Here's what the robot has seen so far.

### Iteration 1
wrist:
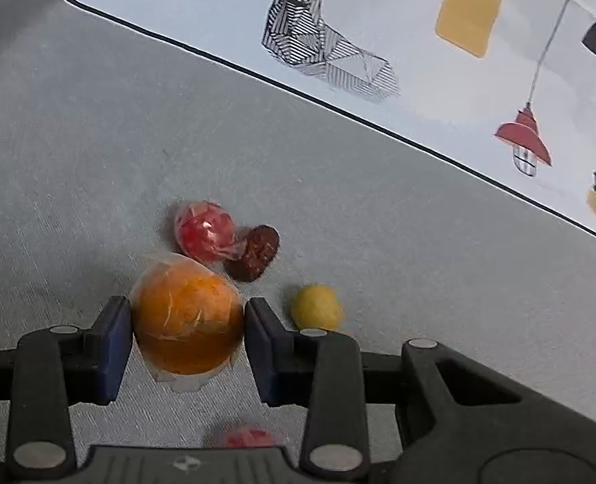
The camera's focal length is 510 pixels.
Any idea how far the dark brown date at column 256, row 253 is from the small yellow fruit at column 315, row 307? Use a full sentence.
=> From the dark brown date at column 256, row 253 to the small yellow fruit at column 315, row 307 it is 4.2 centimetres.

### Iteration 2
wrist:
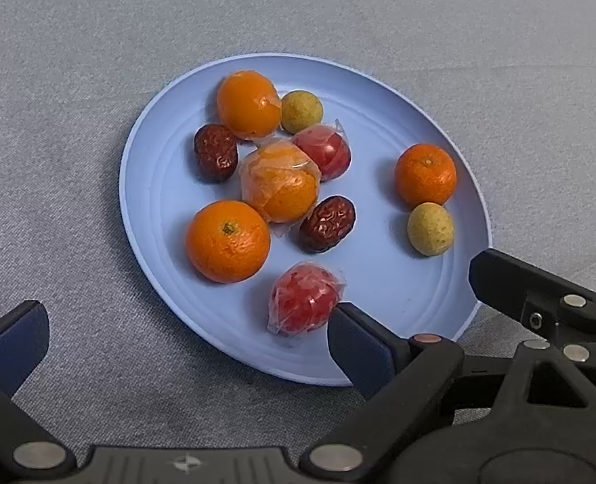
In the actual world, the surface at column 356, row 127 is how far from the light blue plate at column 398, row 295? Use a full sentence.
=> The surface at column 356, row 127 and the light blue plate at column 398, row 295 are 10.9 centimetres apart.
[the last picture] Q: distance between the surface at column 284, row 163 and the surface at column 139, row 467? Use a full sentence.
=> The straight-line distance between the surface at column 284, row 163 and the surface at column 139, row 467 is 19.1 centimetres.
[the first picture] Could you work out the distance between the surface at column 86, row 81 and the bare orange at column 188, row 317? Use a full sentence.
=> Taking depth into account, the surface at column 86, row 81 and the bare orange at column 188, row 317 are 20.5 centimetres apart.
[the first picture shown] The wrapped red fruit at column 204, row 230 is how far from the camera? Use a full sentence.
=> In camera coordinates, the wrapped red fruit at column 204, row 230 has a depth of 24.5 centimetres.
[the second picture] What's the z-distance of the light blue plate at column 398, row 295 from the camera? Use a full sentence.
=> Seen from the camera, the light blue plate at column 398, row 295 lies at a depth of 26.1 centimetres.
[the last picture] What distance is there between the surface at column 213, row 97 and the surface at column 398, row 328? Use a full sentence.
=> As the crow flies, the surface at column 213, row 97 to the surface at column 398, row 328 is 16.2 centimetres.
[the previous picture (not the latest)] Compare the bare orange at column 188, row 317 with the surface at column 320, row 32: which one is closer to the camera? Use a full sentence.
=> Of the bare orange at column 188, row 317 and the surface at column 320, row 32, the lower depth value goes to the bare orange at column 188, row 317.
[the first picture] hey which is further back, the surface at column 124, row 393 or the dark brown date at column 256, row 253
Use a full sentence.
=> Of the surface at column 124, row 393 and the dark brown date at column 256, row 253, the camera is farther from the dark brown date at column 256, row 253.
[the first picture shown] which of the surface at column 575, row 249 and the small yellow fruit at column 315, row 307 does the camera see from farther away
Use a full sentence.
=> Of the surface at column 575, row 249 and the small yellow fruit at column 315, row 307, the more remote from the camera is the surface at column 575, row 249.
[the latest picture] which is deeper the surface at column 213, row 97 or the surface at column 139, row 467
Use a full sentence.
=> As for the surface at column 213, row 97 and the surface at column 139, row 467, the farther away is the surface at column 213, row 97.
